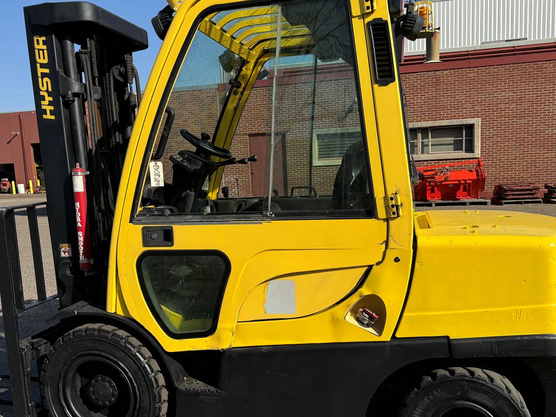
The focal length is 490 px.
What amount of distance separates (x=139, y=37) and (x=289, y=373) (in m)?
2.55

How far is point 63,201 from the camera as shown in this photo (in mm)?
3150

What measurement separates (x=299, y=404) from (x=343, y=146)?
4.65 feet

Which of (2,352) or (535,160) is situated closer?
(2,352)

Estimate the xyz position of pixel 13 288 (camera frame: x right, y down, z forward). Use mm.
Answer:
(-1623, 489, 2966)

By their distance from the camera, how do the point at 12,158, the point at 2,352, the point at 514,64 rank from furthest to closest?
the point at 12,158 > the point at 514,64 > the point at 2,352

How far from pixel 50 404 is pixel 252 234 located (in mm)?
1689

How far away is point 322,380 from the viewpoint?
2577 millimetres

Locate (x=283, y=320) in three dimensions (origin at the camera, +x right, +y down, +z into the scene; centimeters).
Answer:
(3, 60, 258)

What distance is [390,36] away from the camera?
2371 millimetres

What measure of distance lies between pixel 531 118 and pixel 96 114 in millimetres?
17132

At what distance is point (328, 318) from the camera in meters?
2.52

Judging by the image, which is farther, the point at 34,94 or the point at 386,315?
the point at 34,94

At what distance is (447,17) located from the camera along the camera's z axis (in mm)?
30849

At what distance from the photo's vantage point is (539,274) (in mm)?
2356

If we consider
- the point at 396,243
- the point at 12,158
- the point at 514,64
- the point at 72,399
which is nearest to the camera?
the point at 396,243

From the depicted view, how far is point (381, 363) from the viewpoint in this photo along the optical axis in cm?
250

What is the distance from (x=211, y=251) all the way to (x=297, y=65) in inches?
43.3

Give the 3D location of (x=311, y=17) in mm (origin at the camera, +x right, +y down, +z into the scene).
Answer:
(173, -975, 2547)

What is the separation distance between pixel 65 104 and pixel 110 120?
369mm

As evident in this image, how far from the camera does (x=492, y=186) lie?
17582 mm

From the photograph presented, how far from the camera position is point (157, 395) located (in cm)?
278

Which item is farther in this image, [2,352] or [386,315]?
[2,352]
